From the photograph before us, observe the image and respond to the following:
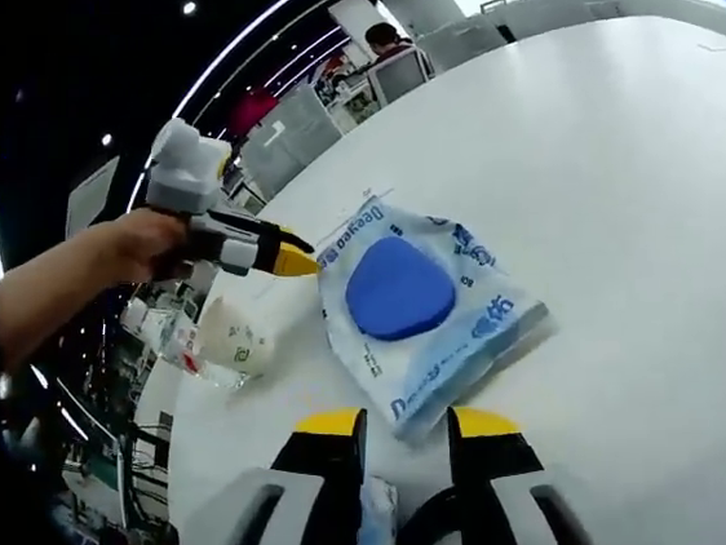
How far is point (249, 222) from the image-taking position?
26.2cm

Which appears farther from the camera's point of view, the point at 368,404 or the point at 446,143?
the point at 446,143

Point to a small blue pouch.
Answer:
(376, 541)

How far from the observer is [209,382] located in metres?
0.417

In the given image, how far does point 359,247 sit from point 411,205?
0.075m

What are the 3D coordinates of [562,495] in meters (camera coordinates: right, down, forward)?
(0.047, 0.056, 0.036)

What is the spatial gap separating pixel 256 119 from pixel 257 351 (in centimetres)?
337.5

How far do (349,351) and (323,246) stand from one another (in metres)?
0.209

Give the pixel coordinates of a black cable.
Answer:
(424, 541)

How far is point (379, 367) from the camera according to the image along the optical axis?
0.177 m

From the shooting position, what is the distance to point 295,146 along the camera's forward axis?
0.995 m

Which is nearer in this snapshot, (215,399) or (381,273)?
(381,273)

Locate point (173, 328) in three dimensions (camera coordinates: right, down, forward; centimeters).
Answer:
(-23.1, 6.2, 26.5)

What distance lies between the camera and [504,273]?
15.2cm

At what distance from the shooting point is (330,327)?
225 mm

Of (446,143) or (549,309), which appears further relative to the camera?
(446,143)

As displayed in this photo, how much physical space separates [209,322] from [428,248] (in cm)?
25.2

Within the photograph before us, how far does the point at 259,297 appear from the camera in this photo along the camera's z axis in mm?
447

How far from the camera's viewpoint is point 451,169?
11.12 inches
